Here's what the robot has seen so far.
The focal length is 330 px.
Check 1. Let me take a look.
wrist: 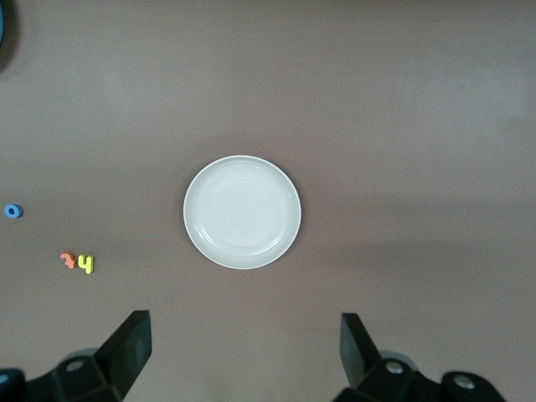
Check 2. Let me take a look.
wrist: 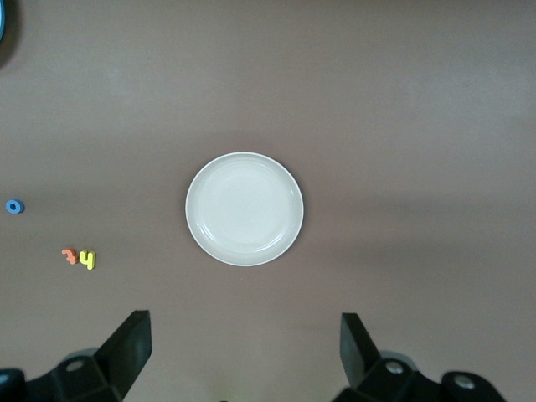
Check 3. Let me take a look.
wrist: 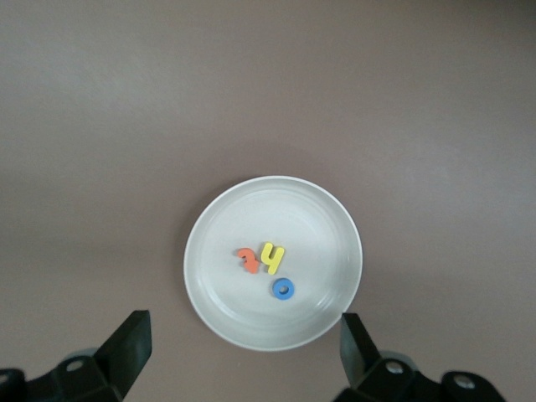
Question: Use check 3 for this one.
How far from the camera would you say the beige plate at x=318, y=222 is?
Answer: 37.5 cm

